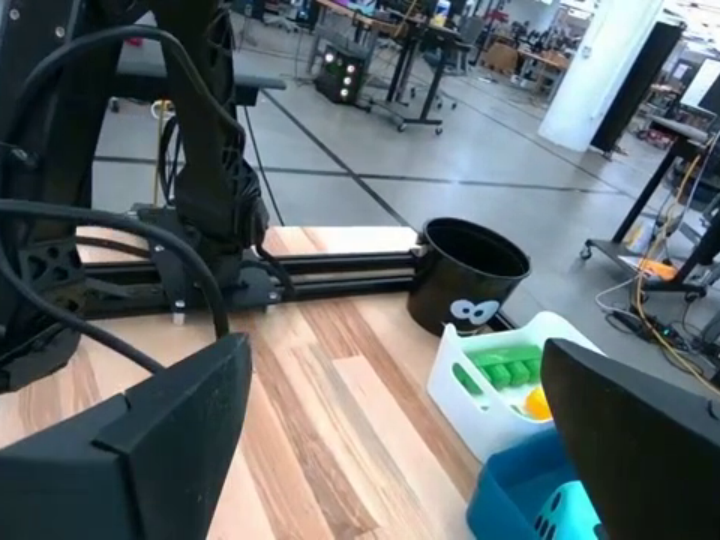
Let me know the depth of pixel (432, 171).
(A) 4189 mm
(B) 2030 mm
(A) 4189 mm
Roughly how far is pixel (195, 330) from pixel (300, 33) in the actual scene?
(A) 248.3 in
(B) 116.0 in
(A) 248.3 in
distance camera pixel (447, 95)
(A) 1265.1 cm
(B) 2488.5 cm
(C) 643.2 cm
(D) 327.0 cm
(C) 643.2 cm
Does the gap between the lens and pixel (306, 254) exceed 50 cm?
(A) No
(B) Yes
(B) Yes
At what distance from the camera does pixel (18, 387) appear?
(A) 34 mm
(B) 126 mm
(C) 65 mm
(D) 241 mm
(D) 241 mm
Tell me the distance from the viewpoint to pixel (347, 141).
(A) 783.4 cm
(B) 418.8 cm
(B) 418.8 cm
